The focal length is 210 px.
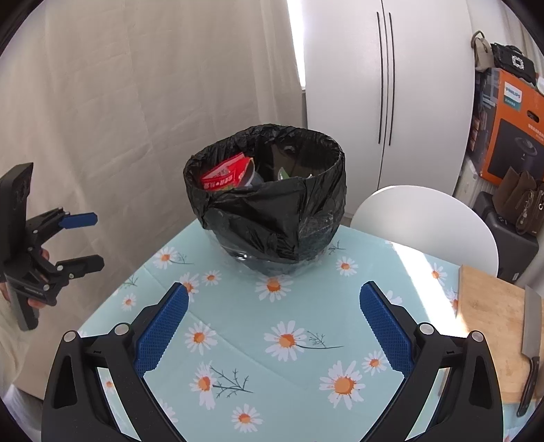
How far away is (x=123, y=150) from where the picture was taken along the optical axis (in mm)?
463

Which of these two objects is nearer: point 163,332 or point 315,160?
point 163,332

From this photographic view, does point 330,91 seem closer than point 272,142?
No

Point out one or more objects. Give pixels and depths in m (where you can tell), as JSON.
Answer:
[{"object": "narrow window strip", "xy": [295, 39]}, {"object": "glossy black bin liner", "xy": [272, 216], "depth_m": 0.233}]

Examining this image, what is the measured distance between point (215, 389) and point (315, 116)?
4.461ft

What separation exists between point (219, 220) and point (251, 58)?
33.14 inches

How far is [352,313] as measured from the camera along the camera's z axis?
0.283 m

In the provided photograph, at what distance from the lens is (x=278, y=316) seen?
29.7cm

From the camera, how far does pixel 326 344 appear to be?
25.4cm

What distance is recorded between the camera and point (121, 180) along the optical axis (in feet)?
1.586

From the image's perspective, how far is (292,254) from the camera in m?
0.269

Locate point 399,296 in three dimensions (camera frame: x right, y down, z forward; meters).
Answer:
(0.207, 0.121, 0.287)

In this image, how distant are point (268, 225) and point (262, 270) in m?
0.097

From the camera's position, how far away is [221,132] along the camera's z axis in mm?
745

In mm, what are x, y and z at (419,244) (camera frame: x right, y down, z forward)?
(321, 49, 385)

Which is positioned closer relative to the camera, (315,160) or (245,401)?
(245,401)

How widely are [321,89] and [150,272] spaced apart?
1237 mm

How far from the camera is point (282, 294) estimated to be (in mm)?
327
